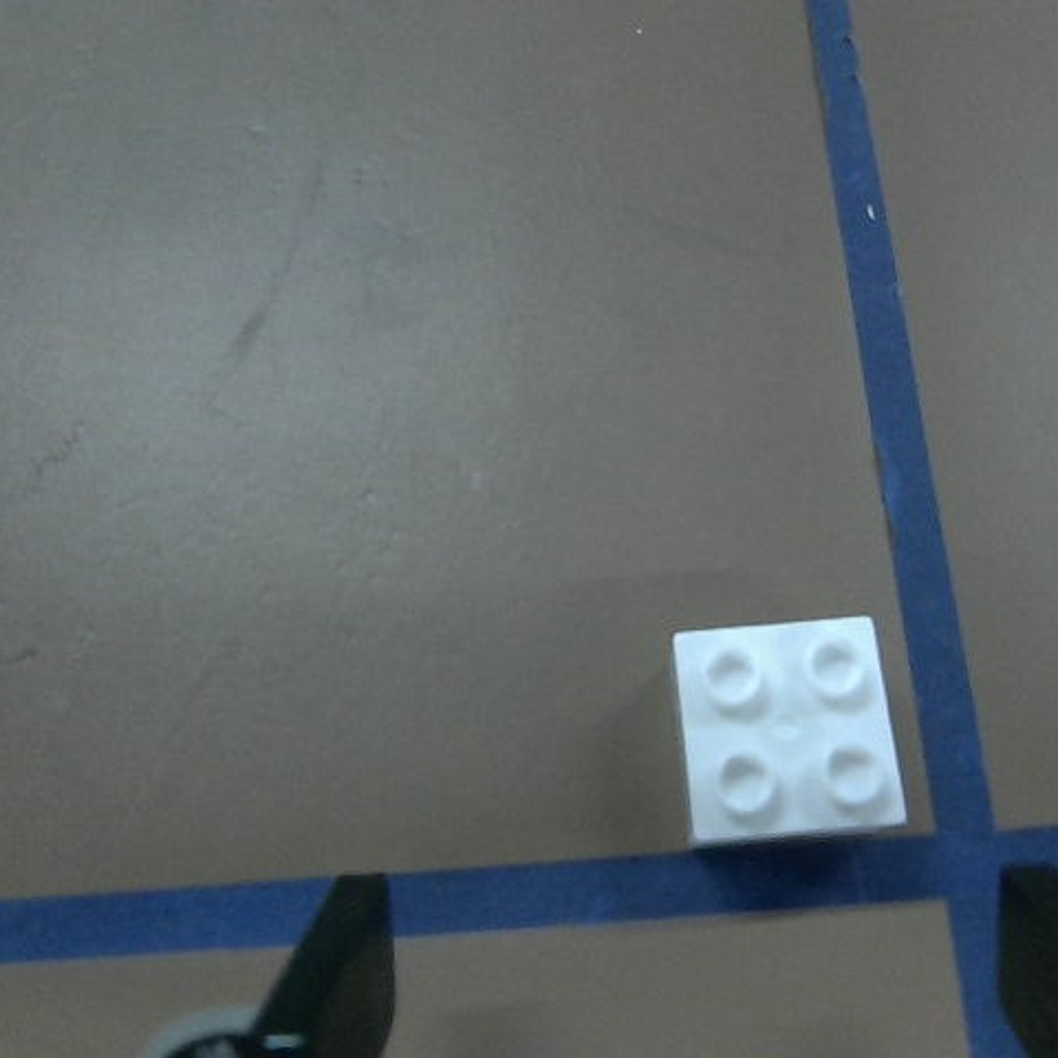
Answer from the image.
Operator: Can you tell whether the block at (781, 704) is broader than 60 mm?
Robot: no
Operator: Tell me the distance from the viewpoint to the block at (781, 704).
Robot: 0.158 m
